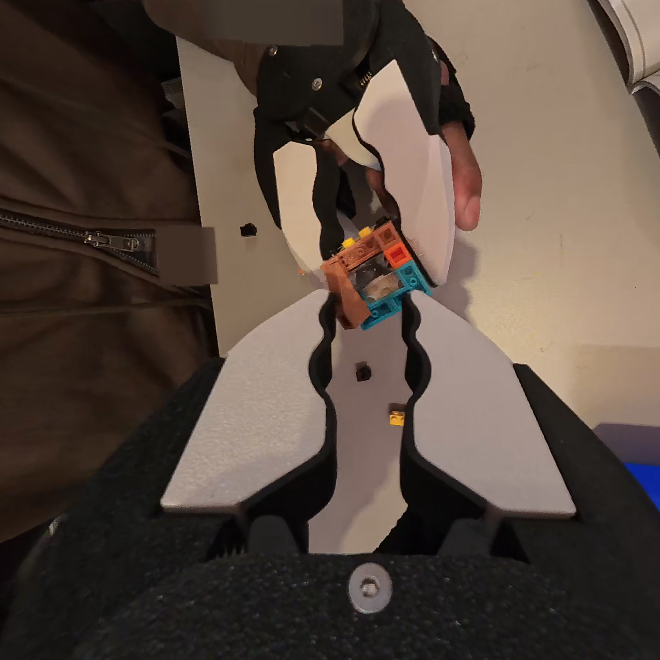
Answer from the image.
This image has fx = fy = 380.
Prompt: How much larger is the depth of pixel (623, 193) than that of pixel (406, 136)? No need to be exact.
Response: about 9 cm

Prompt: Is pixel (12, 384) farther from the camera than pixel (376, 536)? Write 1 for yes and 0 for no.
Response: 0

Prompt: From where the camera stands, is pixel (300, 101) or pixel (532, 223) closer?
Response: pixel (300, 101)

